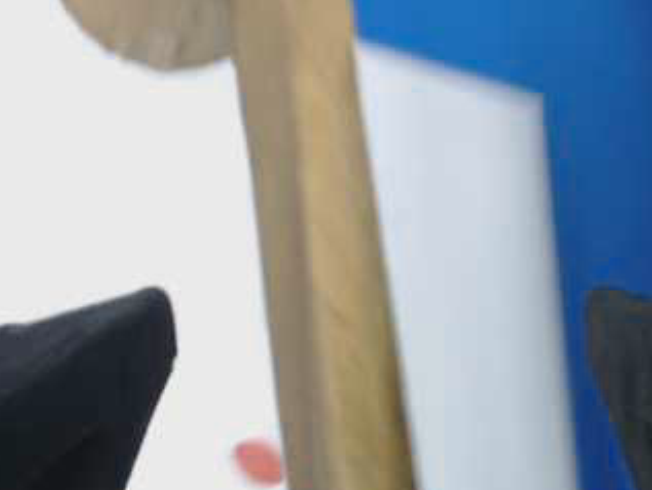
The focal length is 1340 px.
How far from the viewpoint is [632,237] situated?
51.0cm

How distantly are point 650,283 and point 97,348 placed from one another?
39.5 centimetres

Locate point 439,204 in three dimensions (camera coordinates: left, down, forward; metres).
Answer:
(-0.041, -0.015, 0.486)

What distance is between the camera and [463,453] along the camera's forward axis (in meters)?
0.426

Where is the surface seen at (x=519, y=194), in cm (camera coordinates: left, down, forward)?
(-7.3, -1.9, 50.3)

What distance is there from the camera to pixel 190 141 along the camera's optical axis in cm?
45.6

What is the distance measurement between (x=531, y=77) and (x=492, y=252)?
100mm

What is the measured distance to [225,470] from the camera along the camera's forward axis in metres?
0.383

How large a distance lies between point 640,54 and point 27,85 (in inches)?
10.76

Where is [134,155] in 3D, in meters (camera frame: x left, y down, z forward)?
(0.063, -0.030, 0.445)

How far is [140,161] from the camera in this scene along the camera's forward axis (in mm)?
445

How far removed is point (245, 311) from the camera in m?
0.421

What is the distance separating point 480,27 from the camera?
554mm

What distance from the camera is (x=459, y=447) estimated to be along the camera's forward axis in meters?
0.427

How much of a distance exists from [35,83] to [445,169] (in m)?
0.150

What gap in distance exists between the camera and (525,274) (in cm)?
48.0

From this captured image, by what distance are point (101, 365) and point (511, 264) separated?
0.358 meters

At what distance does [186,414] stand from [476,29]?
9.31 inches
